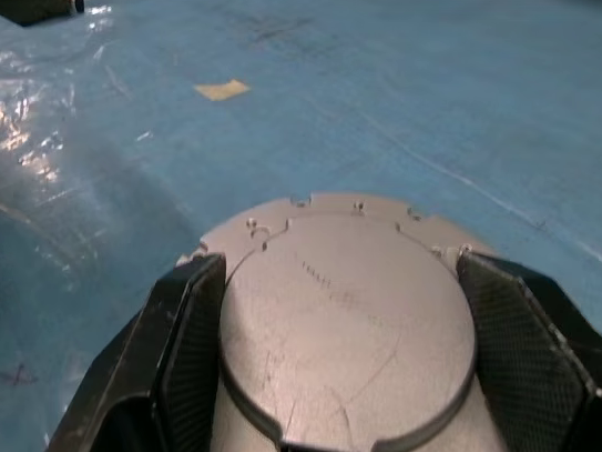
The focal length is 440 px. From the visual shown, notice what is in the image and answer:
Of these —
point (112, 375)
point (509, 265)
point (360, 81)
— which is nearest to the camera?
point (112, 375)

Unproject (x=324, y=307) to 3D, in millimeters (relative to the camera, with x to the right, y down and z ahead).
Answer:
(5, 17, 92)

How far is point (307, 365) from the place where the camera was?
82 millimetres

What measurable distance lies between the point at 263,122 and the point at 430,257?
15.5cm

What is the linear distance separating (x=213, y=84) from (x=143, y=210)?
0.12m

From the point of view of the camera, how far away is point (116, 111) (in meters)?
0.26

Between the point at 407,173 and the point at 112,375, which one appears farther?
the point at 407,173

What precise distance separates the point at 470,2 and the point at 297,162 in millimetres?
261

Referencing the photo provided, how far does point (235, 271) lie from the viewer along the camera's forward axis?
0.331 feet

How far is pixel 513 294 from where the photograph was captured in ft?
0.26

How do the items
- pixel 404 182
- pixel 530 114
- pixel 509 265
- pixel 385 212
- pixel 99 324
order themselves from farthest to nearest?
pixel 530 114 > pixel 404 182 > pixel 99 324 > pixel 385 212 > pixel 509 265

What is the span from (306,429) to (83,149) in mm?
205

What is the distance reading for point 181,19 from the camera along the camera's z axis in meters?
0.37

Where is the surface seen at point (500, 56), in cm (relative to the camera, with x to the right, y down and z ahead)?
(12.8, -10.9, 28.1)

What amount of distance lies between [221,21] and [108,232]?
10.06 inches

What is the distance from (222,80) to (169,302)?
0.23 m

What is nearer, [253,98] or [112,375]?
[112,375]

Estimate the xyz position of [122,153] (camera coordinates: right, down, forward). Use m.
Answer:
(-0.091, -0.037, 0.221)

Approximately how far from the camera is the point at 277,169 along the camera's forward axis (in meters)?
0.20

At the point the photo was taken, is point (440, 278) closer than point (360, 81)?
Yes

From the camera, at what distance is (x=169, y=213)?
18.3 cm

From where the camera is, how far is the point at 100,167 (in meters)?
0.21

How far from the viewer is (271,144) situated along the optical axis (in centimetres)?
21.8
